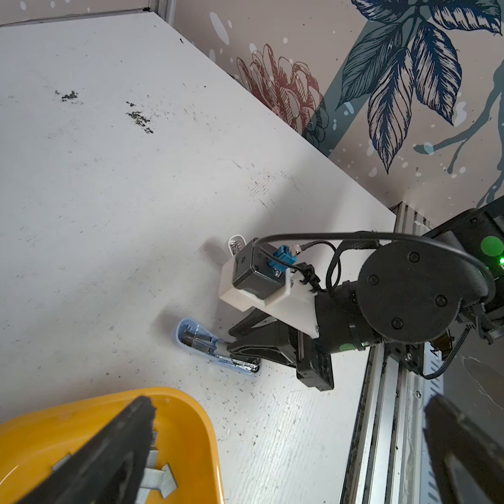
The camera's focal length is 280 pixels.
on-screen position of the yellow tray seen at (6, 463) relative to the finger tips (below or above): below
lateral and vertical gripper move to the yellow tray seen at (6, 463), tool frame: 19.6 cm to the left and 12.9 cm down
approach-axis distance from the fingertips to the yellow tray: 5.5 cm
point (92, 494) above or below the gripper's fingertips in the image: below
